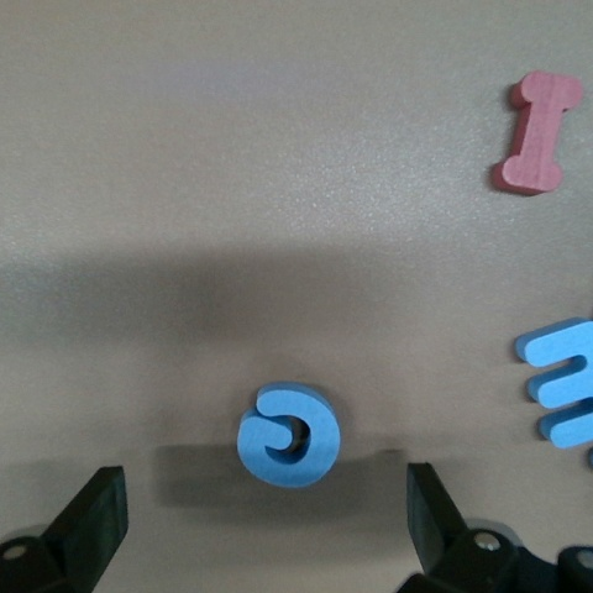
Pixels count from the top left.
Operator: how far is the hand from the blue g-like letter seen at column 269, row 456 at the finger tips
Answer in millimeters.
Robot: 20 mm
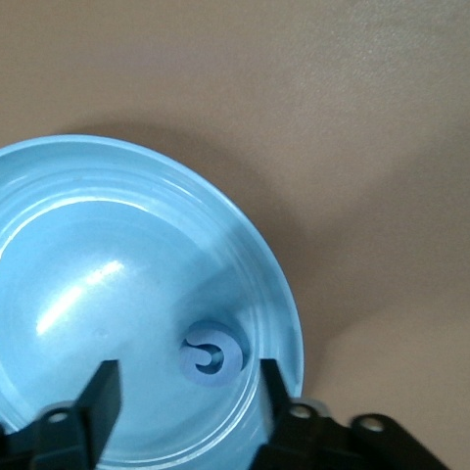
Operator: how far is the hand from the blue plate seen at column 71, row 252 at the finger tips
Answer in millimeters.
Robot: 84 mm
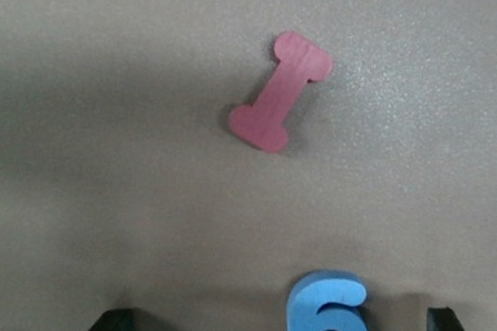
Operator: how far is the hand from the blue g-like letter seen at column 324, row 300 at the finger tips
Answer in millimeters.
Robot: 29 mm
